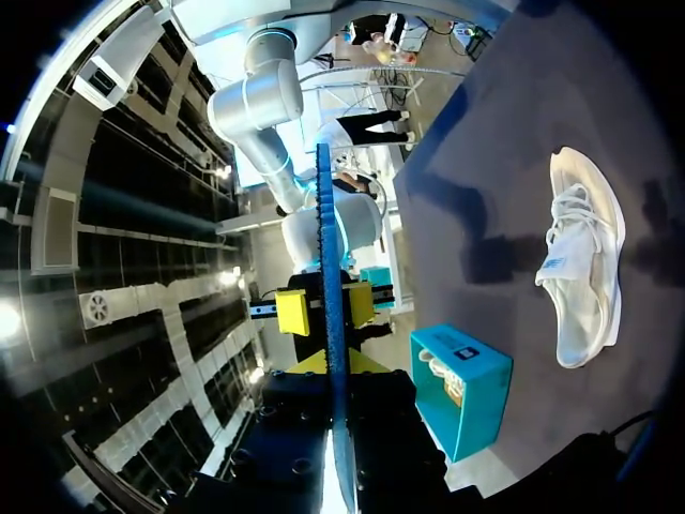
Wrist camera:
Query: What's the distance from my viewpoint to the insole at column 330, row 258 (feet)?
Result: The insole at column 330, row 258 sits about 0.3ft away.
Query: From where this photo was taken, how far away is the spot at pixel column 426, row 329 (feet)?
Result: It's 2.3ft away.
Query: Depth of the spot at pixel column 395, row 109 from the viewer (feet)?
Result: 7.7ft or so.
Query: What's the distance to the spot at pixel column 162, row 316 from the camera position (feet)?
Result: Roughly 12.7ft.
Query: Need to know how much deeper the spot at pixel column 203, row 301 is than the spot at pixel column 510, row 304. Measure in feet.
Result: The spot at pixel column 203, row 301 is farther by 16.7ft.
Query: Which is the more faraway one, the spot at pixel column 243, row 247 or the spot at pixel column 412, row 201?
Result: the spot at pixel column 243, row 247
